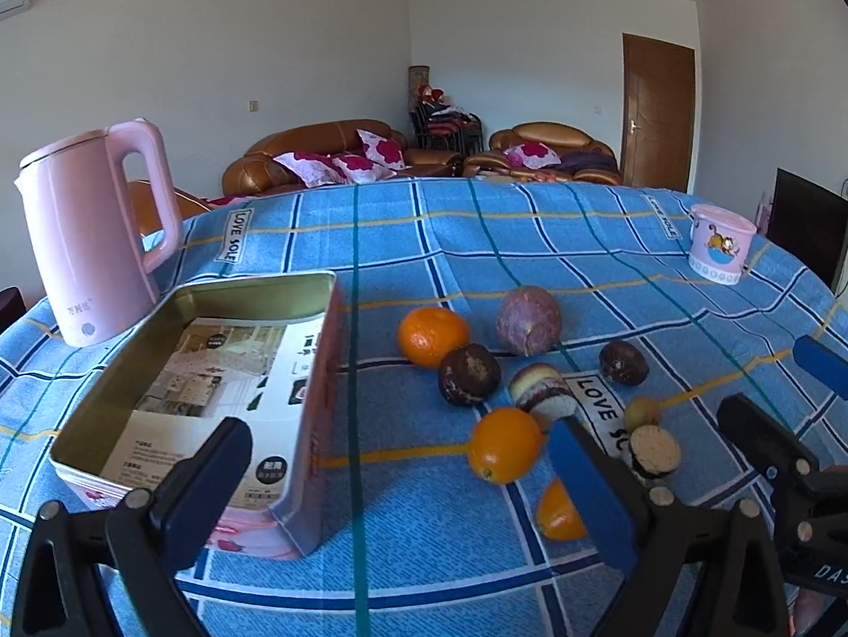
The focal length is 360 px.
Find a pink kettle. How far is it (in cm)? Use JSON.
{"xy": [94, 262], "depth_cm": 26.7}
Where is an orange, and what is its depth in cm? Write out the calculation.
Position in the image: (431, 332)
Edge pixels: (404, 355), (456, 313)
Size in the image = √((456 - 404)² + (355 - 313)²) = 67 px
True size ≈ 4.5 cm
Depth = focal length · true size / size in the image = 360 · 4.5 / 67 = 24.2 cm
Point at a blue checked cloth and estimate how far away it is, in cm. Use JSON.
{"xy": [434, 577], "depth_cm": 12.5}
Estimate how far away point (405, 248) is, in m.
0.40
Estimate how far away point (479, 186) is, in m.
0.47
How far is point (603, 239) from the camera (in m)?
0.42
